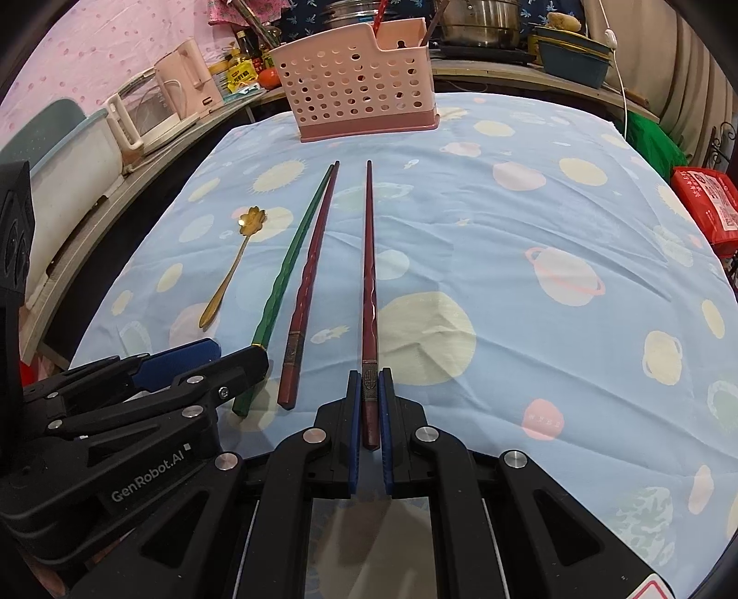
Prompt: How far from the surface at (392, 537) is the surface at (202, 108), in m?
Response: 0.89

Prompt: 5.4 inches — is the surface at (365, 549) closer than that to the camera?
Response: Yes

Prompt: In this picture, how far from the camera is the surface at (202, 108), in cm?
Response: 52

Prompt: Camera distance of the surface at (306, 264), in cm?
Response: 18

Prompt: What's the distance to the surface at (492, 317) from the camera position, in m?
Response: 0.13

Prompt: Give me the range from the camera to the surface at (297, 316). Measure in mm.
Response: 156

